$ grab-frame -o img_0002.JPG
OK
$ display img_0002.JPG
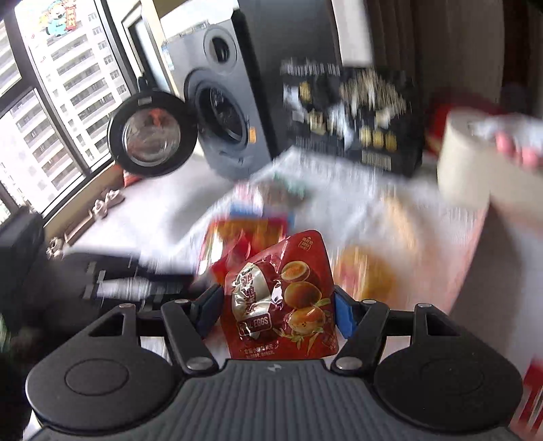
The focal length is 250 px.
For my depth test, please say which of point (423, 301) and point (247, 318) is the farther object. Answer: point (423, 301)
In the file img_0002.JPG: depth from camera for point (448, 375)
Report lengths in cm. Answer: 4.4
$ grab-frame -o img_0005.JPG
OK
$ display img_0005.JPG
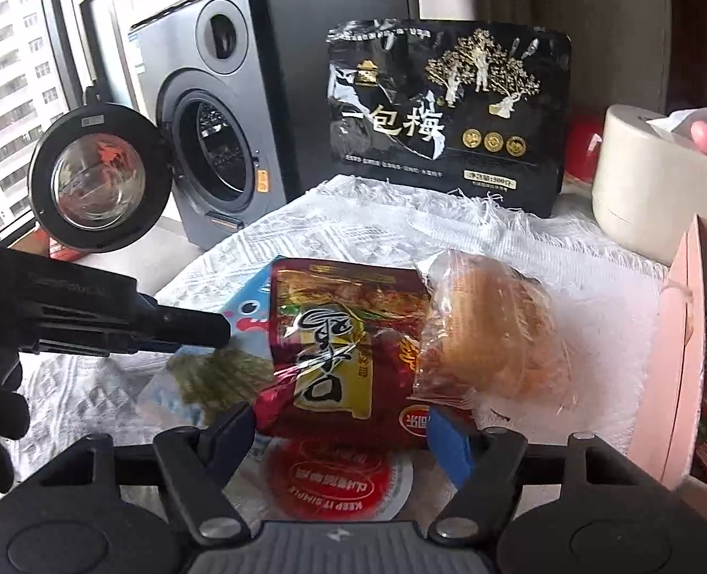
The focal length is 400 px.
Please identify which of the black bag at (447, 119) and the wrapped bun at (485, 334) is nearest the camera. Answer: wrapped bun
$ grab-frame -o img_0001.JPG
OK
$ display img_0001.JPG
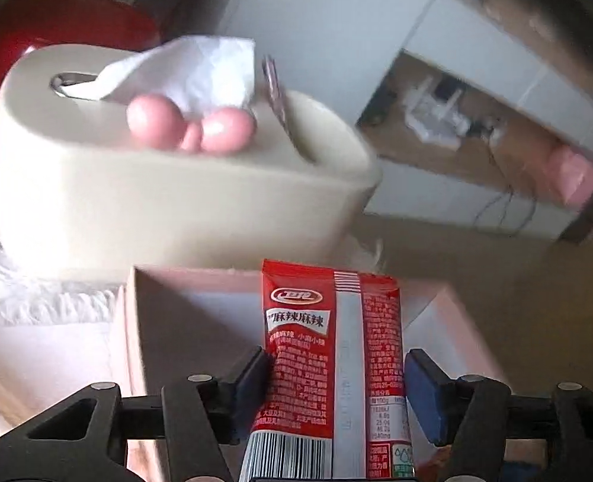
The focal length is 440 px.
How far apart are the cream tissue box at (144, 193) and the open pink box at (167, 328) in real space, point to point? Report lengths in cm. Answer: 6.6
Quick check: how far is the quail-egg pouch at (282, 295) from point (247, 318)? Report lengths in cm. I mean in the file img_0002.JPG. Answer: 2.2
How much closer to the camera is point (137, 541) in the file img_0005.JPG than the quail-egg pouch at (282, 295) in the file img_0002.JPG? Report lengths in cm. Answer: 8.1
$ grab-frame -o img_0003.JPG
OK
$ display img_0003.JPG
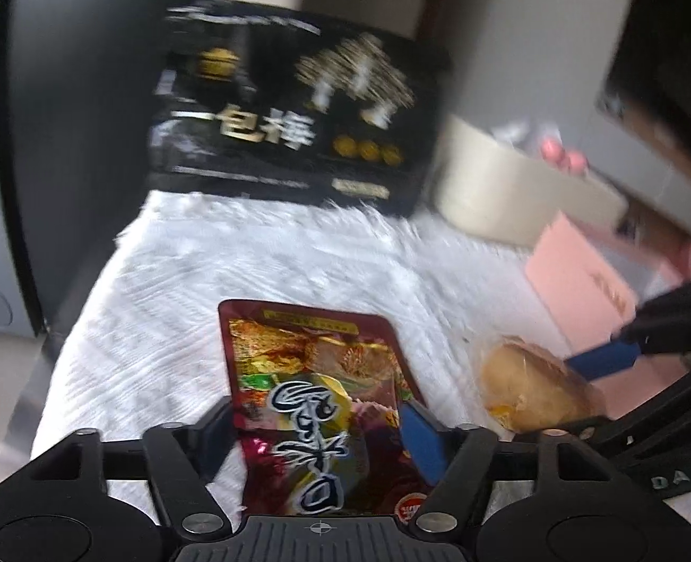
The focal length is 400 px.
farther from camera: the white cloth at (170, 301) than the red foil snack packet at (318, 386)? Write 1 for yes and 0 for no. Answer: 1
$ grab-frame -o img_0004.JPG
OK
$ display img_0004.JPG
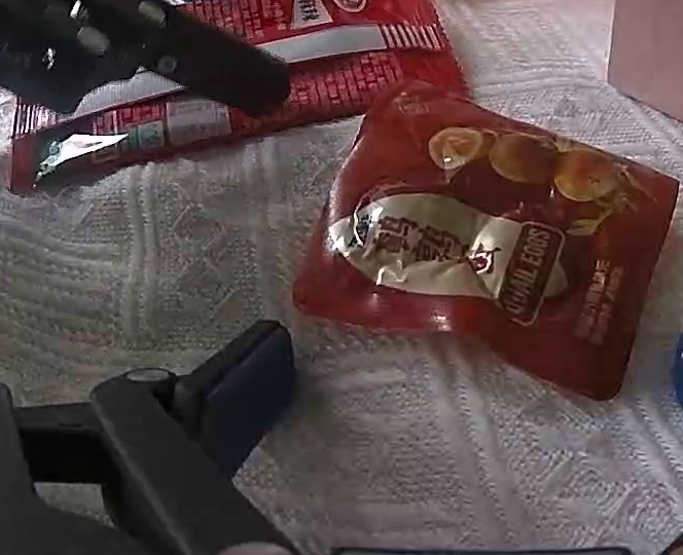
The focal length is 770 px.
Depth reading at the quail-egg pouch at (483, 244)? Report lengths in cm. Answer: 15.3
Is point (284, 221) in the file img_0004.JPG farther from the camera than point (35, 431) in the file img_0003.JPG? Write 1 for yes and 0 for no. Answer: 0
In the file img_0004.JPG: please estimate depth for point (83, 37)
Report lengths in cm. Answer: 15.0
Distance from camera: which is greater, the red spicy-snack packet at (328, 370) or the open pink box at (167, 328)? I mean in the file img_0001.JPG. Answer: open pink box
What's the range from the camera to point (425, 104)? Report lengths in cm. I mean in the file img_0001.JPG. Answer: 154.4
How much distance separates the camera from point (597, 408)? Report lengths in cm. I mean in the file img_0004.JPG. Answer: 13.9
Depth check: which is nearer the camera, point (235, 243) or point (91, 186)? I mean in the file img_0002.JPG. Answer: point (235, 243)
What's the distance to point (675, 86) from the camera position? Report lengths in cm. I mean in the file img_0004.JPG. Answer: 18.9
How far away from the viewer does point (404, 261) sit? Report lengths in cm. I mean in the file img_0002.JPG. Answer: 24.2
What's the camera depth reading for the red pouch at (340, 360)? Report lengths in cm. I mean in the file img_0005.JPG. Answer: 16.0
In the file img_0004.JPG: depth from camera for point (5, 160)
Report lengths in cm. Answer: 21.1
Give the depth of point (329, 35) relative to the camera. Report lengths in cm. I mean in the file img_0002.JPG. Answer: 45.7
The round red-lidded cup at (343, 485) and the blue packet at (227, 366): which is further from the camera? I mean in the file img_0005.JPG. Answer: blue packet
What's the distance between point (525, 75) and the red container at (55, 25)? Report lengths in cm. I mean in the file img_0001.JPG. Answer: 130.3
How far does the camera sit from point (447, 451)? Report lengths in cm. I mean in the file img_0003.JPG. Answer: 10.1
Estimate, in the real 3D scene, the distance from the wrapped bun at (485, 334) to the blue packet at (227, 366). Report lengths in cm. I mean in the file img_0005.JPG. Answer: 11.5
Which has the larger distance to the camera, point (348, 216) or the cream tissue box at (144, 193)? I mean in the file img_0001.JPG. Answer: point (348, 216)
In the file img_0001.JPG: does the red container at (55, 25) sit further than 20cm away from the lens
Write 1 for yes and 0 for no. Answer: 1
